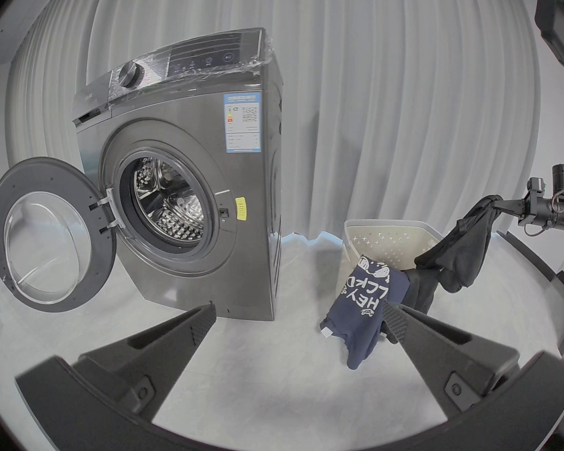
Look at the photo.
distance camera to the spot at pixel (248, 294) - 53.4 centimeters
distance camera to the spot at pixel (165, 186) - 69.6 centimeters
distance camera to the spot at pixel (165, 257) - 49.5 centimeters
